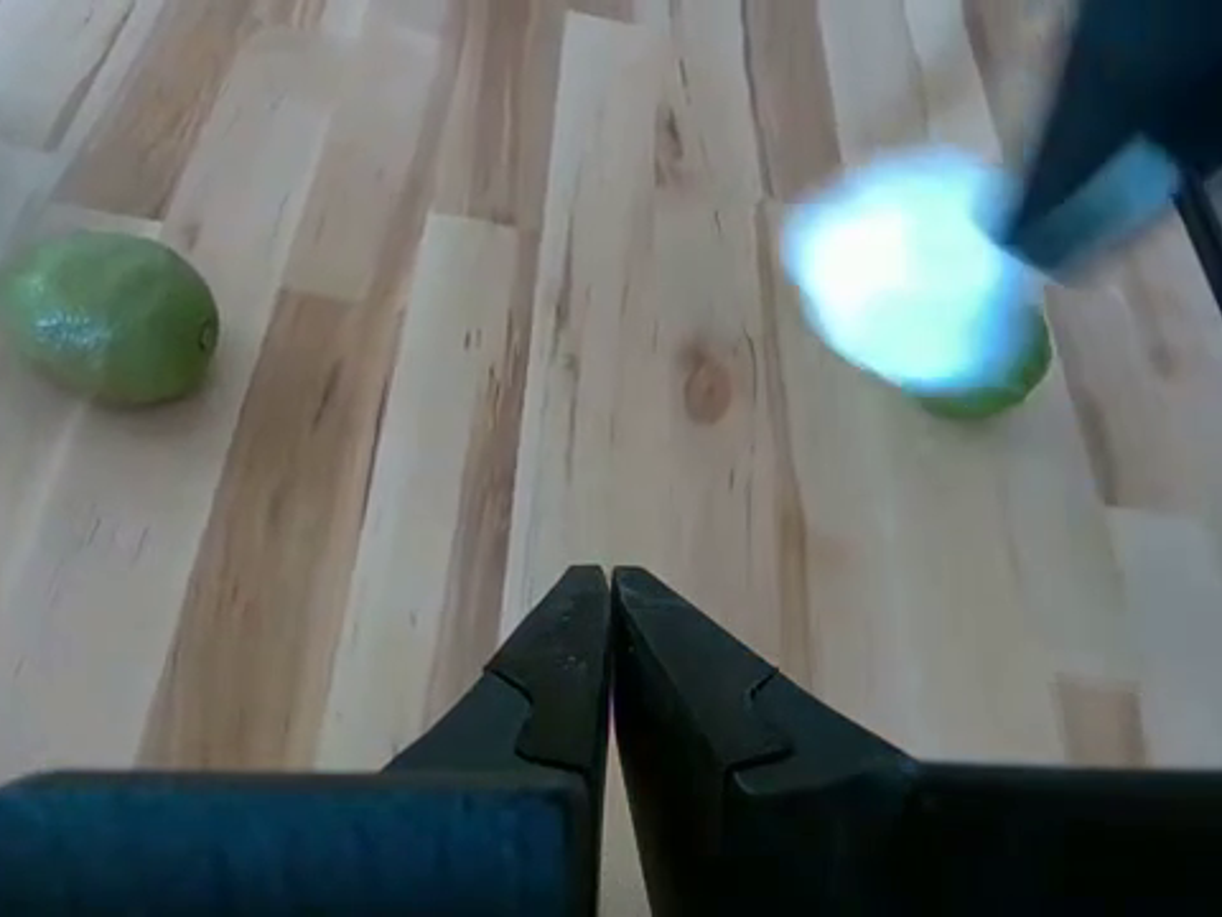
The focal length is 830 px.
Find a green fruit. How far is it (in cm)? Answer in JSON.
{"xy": [103, 301], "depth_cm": 21.8}
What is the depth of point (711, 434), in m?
0.286
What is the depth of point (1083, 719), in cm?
26.2
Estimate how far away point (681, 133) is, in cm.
35.8
